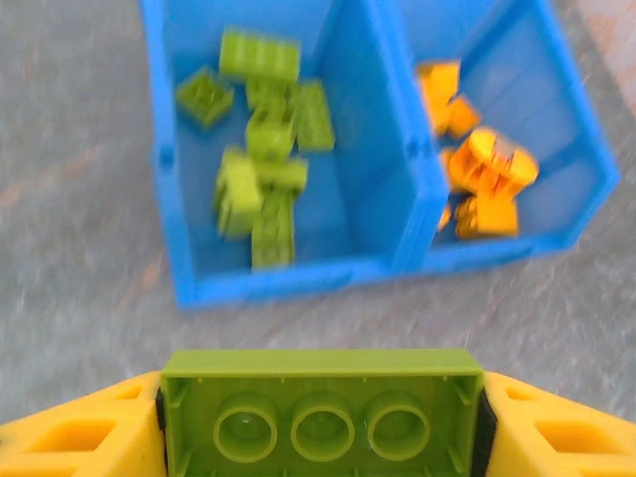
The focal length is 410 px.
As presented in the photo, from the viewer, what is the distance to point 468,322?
1.155ft

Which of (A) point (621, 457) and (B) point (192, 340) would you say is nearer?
(A) point (621, 457)

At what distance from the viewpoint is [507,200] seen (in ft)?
1.167

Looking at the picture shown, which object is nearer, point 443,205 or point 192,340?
point 443,205

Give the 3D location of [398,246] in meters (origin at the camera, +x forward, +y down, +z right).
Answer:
(0.275, 0.005, 0.053)

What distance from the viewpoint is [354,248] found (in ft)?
1.108

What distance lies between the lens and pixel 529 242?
0.324 metres

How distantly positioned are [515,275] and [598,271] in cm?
10.0

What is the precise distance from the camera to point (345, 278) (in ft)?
0.907

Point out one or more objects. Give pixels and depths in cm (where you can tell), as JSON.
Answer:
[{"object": "divider wall", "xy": [388, 147], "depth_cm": 27.3}, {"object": "orange legos", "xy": [475, 175], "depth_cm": 34.8}, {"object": "green legos", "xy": [260, 175]}, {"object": "blue bin", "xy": [280, 282], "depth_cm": 26.1}]

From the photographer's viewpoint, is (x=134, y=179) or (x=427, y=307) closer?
(x=134, y=179)

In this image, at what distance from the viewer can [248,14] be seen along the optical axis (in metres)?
0.320

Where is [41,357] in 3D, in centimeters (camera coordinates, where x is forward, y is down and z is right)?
(26.4, 7.7, -18.0)

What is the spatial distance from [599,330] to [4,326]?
0.485 m

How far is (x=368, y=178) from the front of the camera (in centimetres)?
30.4

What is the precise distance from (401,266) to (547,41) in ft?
0.714

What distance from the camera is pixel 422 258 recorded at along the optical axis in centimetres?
28.3

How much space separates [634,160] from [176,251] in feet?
1.677
